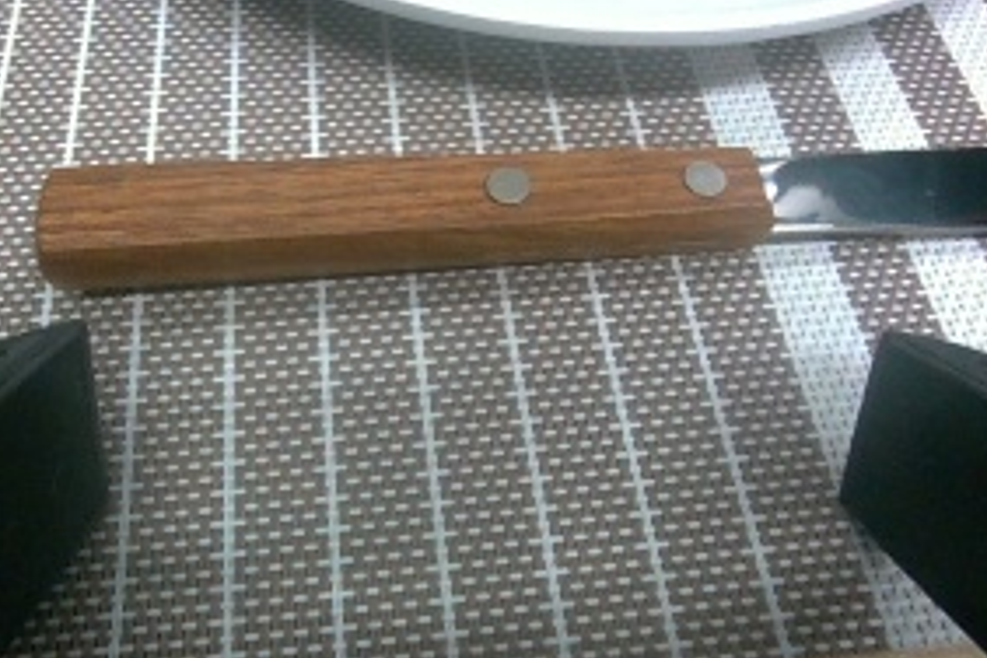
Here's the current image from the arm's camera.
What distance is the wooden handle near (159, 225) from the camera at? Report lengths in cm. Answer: About 10 centimetres from the camera.
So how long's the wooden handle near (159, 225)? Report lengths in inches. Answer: Around 4 inches long.
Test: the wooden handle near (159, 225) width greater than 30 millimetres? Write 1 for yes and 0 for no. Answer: 0
